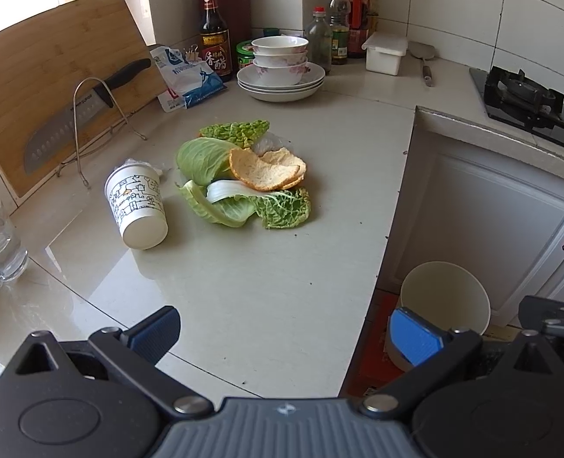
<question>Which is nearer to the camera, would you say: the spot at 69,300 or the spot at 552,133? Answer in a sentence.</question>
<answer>That's the spot at 69,300.</answer>
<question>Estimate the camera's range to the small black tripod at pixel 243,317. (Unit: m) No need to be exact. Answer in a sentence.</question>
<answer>This image doesn't seem to have a small black tripod in it.</answer>
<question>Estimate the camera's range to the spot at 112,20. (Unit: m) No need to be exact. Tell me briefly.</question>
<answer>0.44 metres.</answer>
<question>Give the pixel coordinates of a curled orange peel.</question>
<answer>266,169</answer>
